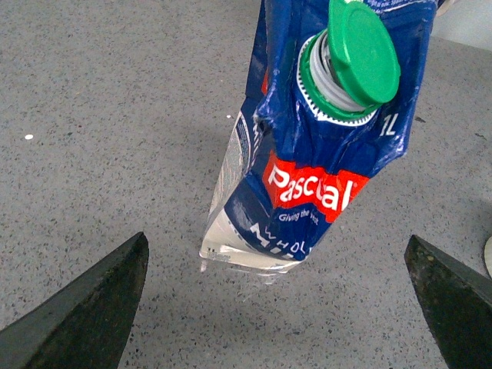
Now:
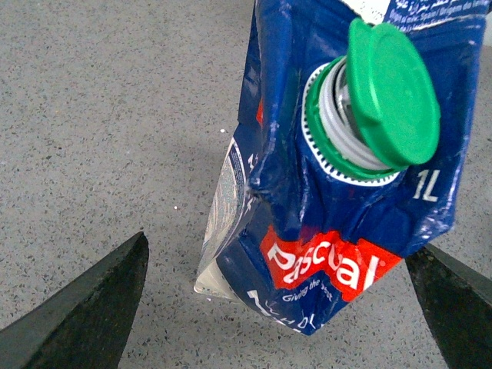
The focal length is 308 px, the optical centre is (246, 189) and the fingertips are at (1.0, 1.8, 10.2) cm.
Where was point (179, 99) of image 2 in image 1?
[189, 86]
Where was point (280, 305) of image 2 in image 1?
[276, 226]
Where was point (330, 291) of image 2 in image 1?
[317, 217]
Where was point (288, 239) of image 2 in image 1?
[284, 159]
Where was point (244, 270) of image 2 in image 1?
[248, 207]
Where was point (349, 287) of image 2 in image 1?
[331, 209]
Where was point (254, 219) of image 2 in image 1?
[258, 153]
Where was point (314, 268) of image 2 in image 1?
[304, 198]
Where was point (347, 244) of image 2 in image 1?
[330, 175]
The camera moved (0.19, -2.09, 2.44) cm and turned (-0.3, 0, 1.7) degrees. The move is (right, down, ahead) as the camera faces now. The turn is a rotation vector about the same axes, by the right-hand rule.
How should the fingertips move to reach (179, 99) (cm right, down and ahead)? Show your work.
Match in image 1: (189, 86)
Lens distortion: small
Without the rotation = (189, 86) rotated by (0.3, 0, -1.7) degrees = (186, 86)
Disparity in y = 86 − 99 = -13 px
Pixels from centre = 86 − 189 = -103 px
Depth = (focal length × move down − pixels from centre × move ahead) ÷ disparity = (308 × (-2.09) − (-103) × 2.44) ÷ (-13) = (-643.72 − (-251.32)) ÷ (-13) = -392.4 ÷ (-13) = 30.2 cm
Right of the camera = (x − centre x) × depth ÷ focal length = (179 − 246) × 30.2 ÷ 308 = -6.6 cm
Down from the camera = (y − centre y) × depth ÷ focal length = (99 − 189) × 30.2 ÷ 308 = -8.8 cm
Offset = (right, down, depth) − fingertips = (-6.6, -8.8, 30.2) − (1.0, 1.8, 10.2) = (-7.6, -10.6, 20.0) cm
Between the fingers? no
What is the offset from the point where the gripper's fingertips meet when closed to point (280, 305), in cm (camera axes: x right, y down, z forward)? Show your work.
Match in image 1: (276, 226)
Lens distortion: small
Without the rotation = (276, 226) rotated by (0.3, 0, -1.7) degrees = (277, 223)
Disparity in y = 223 − 305 = -82 px
Pixels from centre = 223 − 189 = 34 px
Depth = (focal length × move down − pixels from centre × move ahead) ÷ disparity = (308 × (-2.09) − 34 × 2.44) ÷ (-82) = (-643.72 − 82.96) ÷ (-82) = -726.68 ÷ (-82) = 8.9 cm
Right of the camera = (x − centre x) × depth ÷ focal length = (280 − 246) × 8.9 ÷ 308 = 1.0 cm
Down from the camera = (y − centre y) × depth ÷ focal length = (305 − 189) × 8.9 ÷ 308 = 3.4 cm
Offset = (right, down, depth) − fingertips = (1.0, 3.4, 8.9) − (1.0, 1.8, 10.2) = (0.0, 1.6, -1.3) cm
Between the fingers? yes
